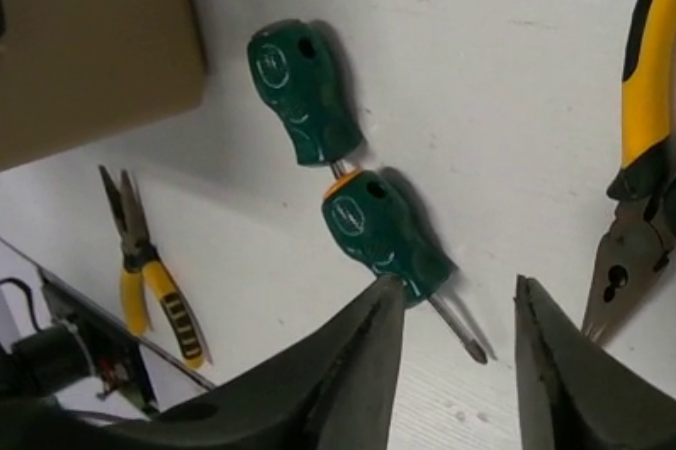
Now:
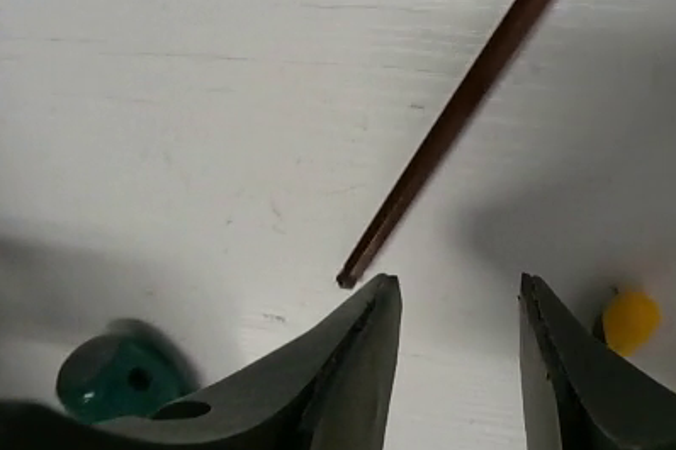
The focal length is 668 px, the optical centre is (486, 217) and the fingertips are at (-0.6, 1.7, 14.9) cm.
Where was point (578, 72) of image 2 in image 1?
out of view
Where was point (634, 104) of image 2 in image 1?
out of view
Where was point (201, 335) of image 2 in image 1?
[363, 27]
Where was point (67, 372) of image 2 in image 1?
[257, 33]
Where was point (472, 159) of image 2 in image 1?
out of view
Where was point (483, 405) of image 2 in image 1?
[580, 86]
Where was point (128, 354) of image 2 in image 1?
[301, 28]
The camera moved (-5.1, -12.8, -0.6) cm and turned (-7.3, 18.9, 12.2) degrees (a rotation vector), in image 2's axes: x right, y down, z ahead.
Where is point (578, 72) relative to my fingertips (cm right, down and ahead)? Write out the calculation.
Match in image 1: out of view, so can't triangulate
Depth by eye ≈ 14.2 cm
Right of the camera = (x - centre x) * depth / focal length = (578 - 486) * 14.2 / 668 = 2.0 cm
Down from the camera = (y - centre y) * depth / focal length = (72 - 217) * 14.2 / 668 = -3.1 cm
From the fingertips = (right, down, depth) - fingertips = (2.0, -3.1, 14.2) - (-0.6, 1.7, 14.9) = (2.6, -4.8, -0.7) cm
Between the fingers? no
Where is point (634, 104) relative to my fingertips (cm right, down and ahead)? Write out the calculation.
Match in image 1: out of view, so can't triangulate
Depth by eye ≈ 14.3 cm
Right of the camera = (x - centre x) * depth / focal length = (634 - 486) * 14.3 / 668 = 3.2 cm
Down from the camera = (y - centre y) * depth / focal length = (104 - 217) * 14.3 / 668 = -2.4 cm
From the fingertips = (right, down, depth) - fingertips = (3.2, -2.4, 14.3) - (-0.6, 1.7, 14.9) = (3.8, -4.1, -0.6) cm
Between the fingers? no
